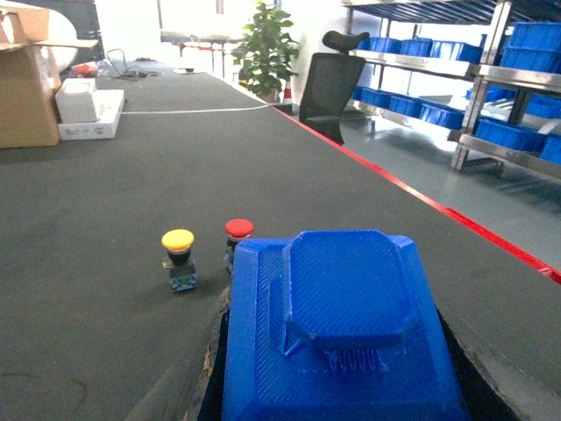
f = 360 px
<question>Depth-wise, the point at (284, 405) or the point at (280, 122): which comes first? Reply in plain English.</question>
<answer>Of the point at (284, 405) and the point at (280, 122), the camera is closer to the point at (284, 405).</answer>
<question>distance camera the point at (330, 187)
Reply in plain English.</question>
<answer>The estimated depth of the point at (330, 187) from the camera is 81.2 cm.</answer>
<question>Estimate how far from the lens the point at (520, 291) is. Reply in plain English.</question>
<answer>The camera sees the point at (520, 291) at a depth of 50.9 cm.</answer>
